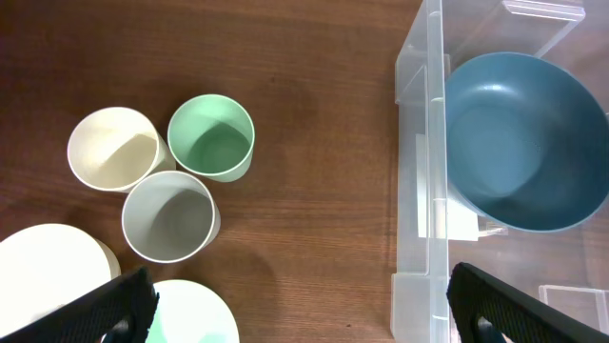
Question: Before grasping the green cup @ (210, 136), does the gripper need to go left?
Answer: Yes.

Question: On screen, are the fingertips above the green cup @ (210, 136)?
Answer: No.

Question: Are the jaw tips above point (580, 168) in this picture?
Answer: No.

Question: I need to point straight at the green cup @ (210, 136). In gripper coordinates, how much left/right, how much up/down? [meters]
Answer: 0.108 m left, then 0.046 m down.

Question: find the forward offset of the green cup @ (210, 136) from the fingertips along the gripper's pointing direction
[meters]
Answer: 0.263 m.

